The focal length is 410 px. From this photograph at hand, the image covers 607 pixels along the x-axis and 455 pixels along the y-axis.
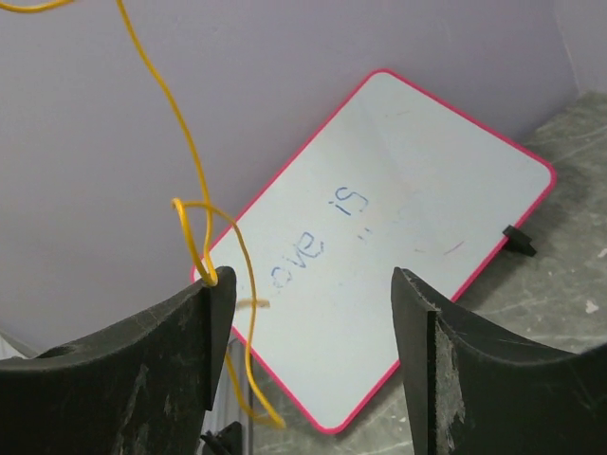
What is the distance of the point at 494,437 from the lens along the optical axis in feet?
0.200

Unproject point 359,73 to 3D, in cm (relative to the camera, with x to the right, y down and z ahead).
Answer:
(8.5, -22.9, 60.6)

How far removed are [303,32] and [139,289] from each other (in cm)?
48.6

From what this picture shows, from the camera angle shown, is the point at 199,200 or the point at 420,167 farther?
the point at 199,200

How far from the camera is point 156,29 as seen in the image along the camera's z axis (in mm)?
549

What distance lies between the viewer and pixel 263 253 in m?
0.569

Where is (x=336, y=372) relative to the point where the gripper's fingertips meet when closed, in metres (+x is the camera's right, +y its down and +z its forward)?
(0.036, 0.153, 0.337)

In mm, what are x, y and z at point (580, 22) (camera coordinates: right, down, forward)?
(399, -296, 561)

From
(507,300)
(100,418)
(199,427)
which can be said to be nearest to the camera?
(100,418)

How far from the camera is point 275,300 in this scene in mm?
541

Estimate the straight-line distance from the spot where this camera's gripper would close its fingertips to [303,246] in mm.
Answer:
403

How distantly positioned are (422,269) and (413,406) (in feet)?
1.304

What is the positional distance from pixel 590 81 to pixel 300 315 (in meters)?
0.580

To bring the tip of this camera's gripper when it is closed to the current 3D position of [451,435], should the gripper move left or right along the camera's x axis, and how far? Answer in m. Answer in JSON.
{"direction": "right", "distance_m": 0.025}

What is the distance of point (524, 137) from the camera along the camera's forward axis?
64.9 centimetres

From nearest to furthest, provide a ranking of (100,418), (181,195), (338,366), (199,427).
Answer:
(100,418) → (199,427) → (338,366) → (181,195)

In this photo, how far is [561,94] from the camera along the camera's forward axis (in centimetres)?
65.8

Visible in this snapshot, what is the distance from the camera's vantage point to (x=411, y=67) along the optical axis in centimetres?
61.1

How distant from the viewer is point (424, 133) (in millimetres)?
546

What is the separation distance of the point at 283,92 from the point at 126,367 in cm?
57.5

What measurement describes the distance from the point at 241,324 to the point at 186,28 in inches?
15.69

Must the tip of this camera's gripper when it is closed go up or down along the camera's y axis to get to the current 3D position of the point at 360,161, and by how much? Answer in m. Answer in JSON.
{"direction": "up", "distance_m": 0.109}

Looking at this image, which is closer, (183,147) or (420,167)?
(420,167)

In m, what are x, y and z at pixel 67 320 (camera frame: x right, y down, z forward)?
(-0.397, 0.158, 0.716)

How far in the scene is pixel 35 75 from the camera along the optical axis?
552 mm

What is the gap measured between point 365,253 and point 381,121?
19.2 cm

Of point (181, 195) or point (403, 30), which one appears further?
point (181, 195)
